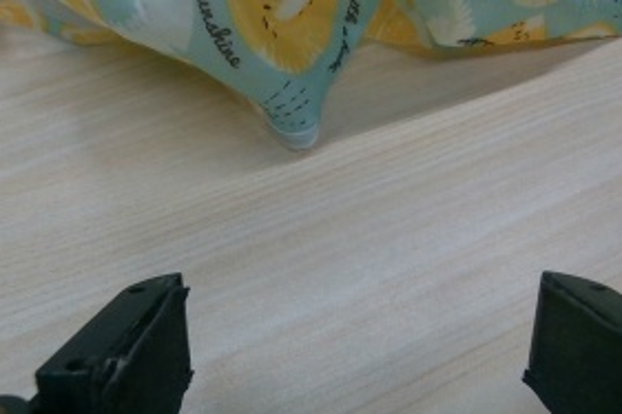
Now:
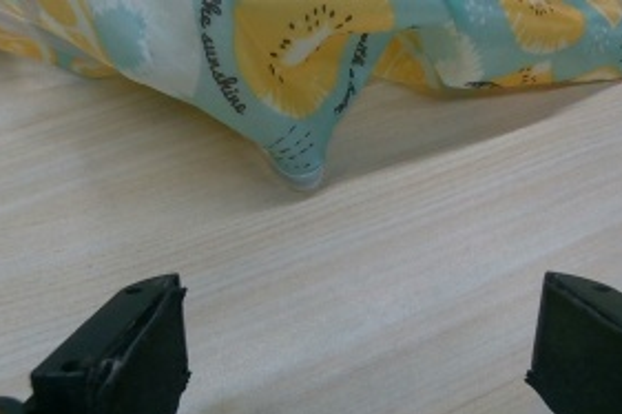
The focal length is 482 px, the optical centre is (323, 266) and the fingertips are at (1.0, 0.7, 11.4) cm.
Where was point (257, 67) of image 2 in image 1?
[251, 19]
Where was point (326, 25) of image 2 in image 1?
out of view
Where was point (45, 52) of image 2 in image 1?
[35, 18]
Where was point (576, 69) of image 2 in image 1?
[570, 25]
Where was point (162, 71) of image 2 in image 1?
[155, 25]
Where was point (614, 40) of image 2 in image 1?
out of view
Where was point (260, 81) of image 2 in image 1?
[254, 33]
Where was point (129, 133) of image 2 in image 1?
[123, 99]
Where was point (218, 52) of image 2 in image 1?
[211, 3]
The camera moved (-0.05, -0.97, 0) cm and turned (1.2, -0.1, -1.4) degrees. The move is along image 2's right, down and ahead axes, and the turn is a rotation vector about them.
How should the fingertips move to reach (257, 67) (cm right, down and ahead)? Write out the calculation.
Same point in image 1: (251, 19)
Lens distortion: small
Corrected for the turn = (251, 19) rotated by (-1.2, 0.1, 1.4) degrees = (258, 30)
Parallax in y = 30 - 67 = -37 px
Pixels from centre = 30 - 266 = -236 px
Depth = (focal length * move down - pixels from centre * move ahead) / parallax = (482 * (-0.97) - (-236) * 0) / (-37) = (-467.54 - 0) / (-37) = -467.54 / (-37) = 12.6 cm
Right of the camera = (x - centre x) * depth / focal length = (257 - 323) * 12.6 / 482 = -1.7 cm
Down from the camera = (y - centre y) * depth / focal length = (67 - 266) * 12.6 / 482 = -5.2 cm
From the fingertips = (right, down, depth) - fingertips = (-1.7, -5.2, 12.6) - (1.0, 0.7, 11.4) = (-2.7, -5.9, 1.2) cm
Would the fingertips close on that exact spot? no
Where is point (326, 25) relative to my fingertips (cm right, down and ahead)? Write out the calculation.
Same point in image 1: out of view, so can't triangulate
Depth by eye: about 12.7 cm
Right of the camera = (x - centre x) * depth / focal length = (326 - 323) * 12.7 / 482 = 0.1 cm
Down from the camera = (y - centre y) * depth / focal length = (25 - 266) * 12.7 / 482 = -6.3 cm
From the fingertips = (right, down, depth) - fingertips = (0.1, -6.3, 12.7) - (1.0, 0.7, 11.4) = (-0.9, -7.0, 1.3) cm
Would the fingertips close on that exact spot? no
